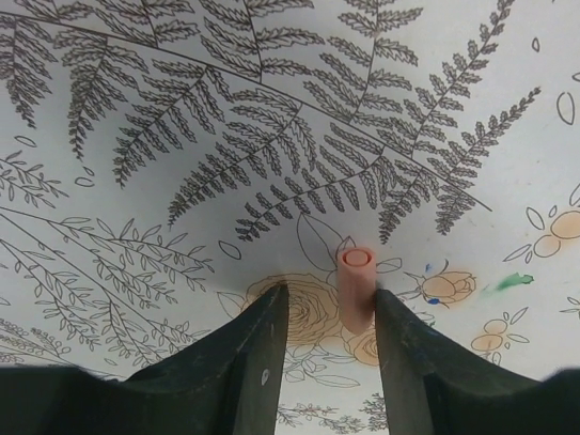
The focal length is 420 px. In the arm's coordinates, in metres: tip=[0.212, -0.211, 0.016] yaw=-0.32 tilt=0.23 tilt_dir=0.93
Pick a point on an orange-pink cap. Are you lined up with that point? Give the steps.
Orange-pink cap: pixel (356, 281)
Spot straight below the gripper: (329, 294)
Gap right in the image ≈ 0.009 m
Gap up in the image ≈ 0.009 m
Image right, in the arm's axes = (cos(yaw), sin(yaw)) = (cos(-0.32), sin(-0.32)) = (0.949, -0.315)
Image up, in the arm's axes = (-sin(yaw), cos(yaw)) = (0.315, 0.949)
Move = gap right × image right + gap up × image up = 0.009 × (0.949, -0.315) + 0.009 × (0.315, 0.949) = (0.011, 0.006) m
New position = tip + move = (0.212, -0.211) + (0.011, 0.006) = (0.223, -0.205) m
Distance to move = √(0.011² + 0.006²) = 0.013 m
Lined up (within 0.02 m)? 0.013 < 0.02, so yes
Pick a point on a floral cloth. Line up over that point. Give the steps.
Floral cloth: pixel (513, 115)
Spot straight below the gripper: (329, 294)
Gap right in the image ≈ 0.049 m
Gap up in the image ≈ 0.066 m
Image right, in the arm's axes = (cos(yaw), sin(yaw)) = (cos(-0.32), sin(-0.32)) = (0.949, -0.315)
Image up, in the arm's axes = (-sin(yaw), cos(yaw)) = (0.315, 0.949)
Move = gap right × image right + gap up × image up = 0.049 × (0.949, -0.315) + 0.066 × (0.315, 0.949) = (0.067, 0.047) m
New position = tip + move = (0.212, -0.211) + (0.067, 0.047) = (0.279, -0.164) m
Distance to move = √(0.067² + 0.047²) = 0.082 m
Lined up before moving (within 0.02 m)? 0.082 ≥ 0.02, so no
